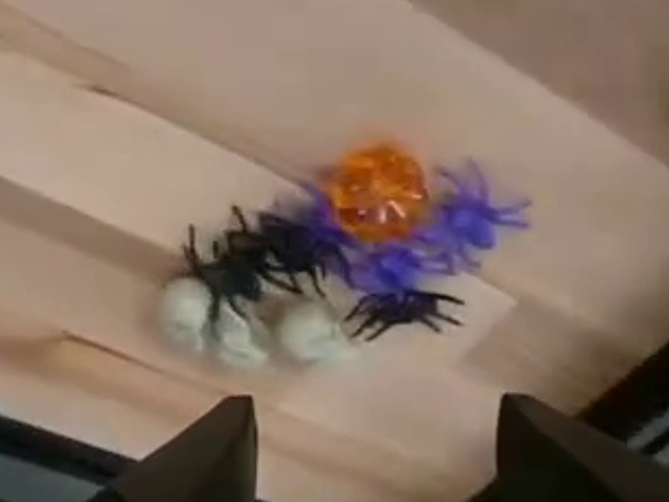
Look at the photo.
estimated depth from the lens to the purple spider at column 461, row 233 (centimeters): 18
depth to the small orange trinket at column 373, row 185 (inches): 7
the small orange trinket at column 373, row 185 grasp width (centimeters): 2
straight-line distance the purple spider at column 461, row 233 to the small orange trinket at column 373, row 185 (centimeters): 3
